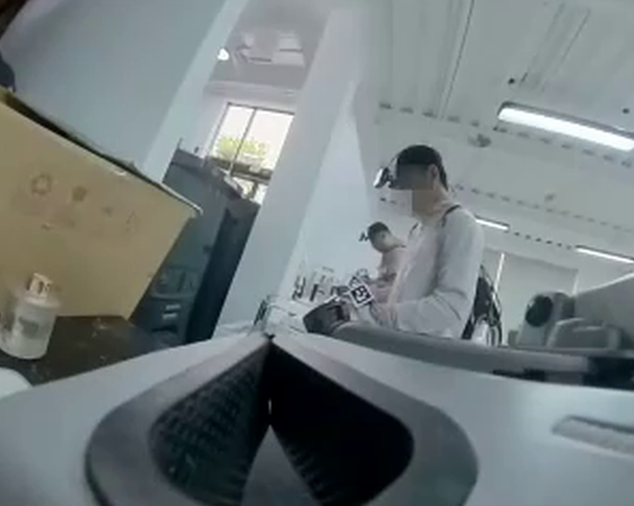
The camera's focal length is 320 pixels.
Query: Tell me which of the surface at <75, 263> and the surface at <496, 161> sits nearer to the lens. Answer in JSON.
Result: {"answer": "surface at <75, 263>"}
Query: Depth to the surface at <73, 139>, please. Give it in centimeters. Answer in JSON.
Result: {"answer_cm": 46}
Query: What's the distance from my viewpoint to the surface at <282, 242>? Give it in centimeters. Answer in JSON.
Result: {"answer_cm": 157}
